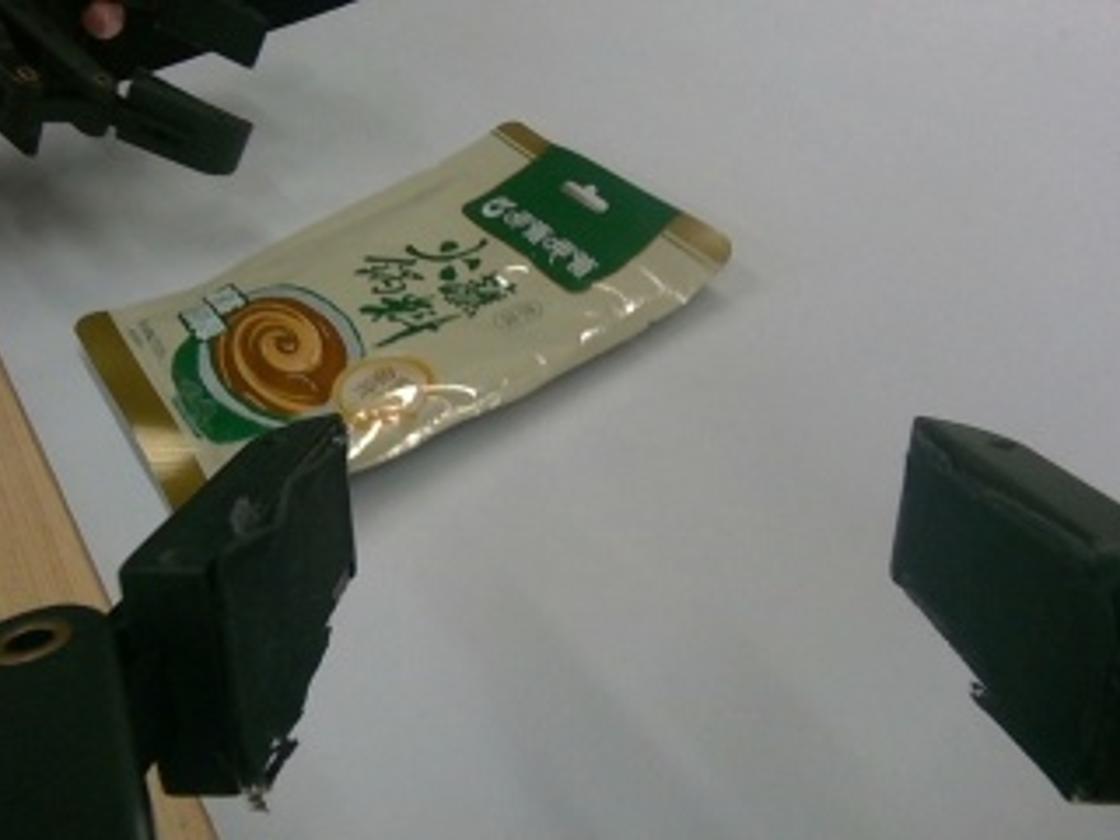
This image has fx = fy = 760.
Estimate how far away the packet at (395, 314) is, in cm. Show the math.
Physical size ≈ 18.3 cm
Endpoints: (133, 435), (651, 198)
Size in the image = √((651 - 133)² + (435 - 198)²) = 570 px
Depth = focal length · physical size / size in the image = 760 · 18.3 / 570 = 24.4 cm
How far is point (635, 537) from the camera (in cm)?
20.1
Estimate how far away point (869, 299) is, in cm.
25.2
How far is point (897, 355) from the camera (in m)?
0.24
